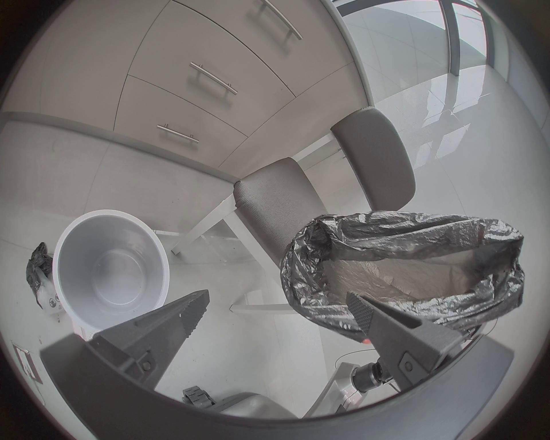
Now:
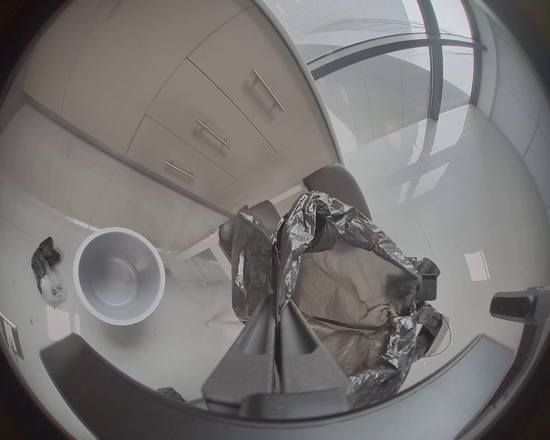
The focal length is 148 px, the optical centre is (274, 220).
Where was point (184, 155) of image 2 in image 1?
[180, 115]
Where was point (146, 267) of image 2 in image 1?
[148, 253]
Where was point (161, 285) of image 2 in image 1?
[166, 277]
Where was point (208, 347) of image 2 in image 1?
[234, 335]
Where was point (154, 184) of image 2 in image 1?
[153, 160]
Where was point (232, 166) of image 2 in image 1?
[241, 119]
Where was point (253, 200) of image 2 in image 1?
[271, 159]
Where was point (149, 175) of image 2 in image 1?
[145, 150]
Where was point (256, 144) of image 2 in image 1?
[269, 86]
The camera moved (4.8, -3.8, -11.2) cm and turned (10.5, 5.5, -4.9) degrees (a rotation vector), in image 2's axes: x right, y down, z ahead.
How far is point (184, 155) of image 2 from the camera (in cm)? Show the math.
Match in image 1: (180, 115)
Lens distortion: too large to triangulate
Depth ≈ 49.8 cm
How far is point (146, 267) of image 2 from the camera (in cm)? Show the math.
Match in image 1: (148, 253)
Lens distortion: too large to triangulate
Depth ≈ 35.2 cm
